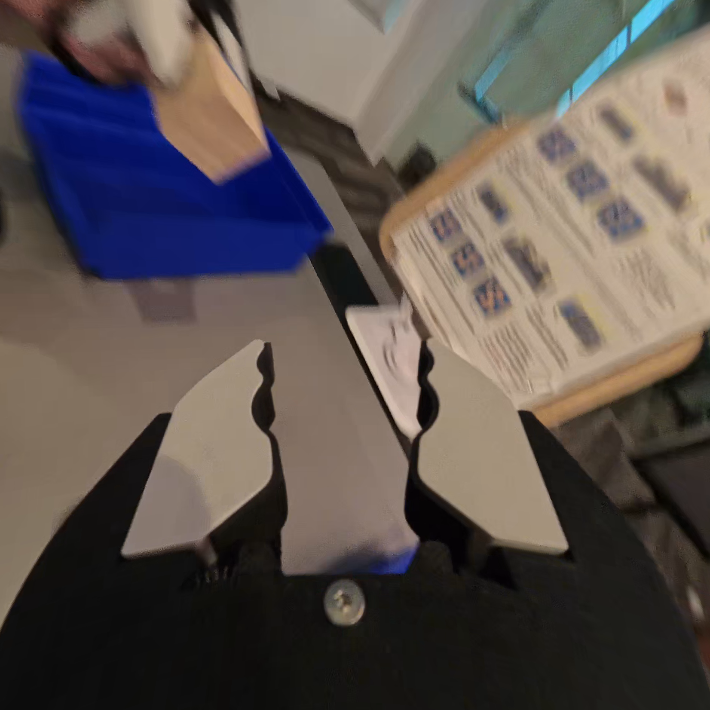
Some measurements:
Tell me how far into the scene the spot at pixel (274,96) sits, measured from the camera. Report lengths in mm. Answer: Maybe 2637 mm.
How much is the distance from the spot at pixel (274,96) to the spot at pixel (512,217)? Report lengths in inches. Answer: 116 in
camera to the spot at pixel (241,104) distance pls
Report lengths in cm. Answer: Its depth is about 18 cm.
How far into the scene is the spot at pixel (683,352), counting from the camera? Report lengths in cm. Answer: Around 34 cm.
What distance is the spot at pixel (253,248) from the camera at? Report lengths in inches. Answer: Approximately 17 in.
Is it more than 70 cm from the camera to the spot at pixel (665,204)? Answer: No.
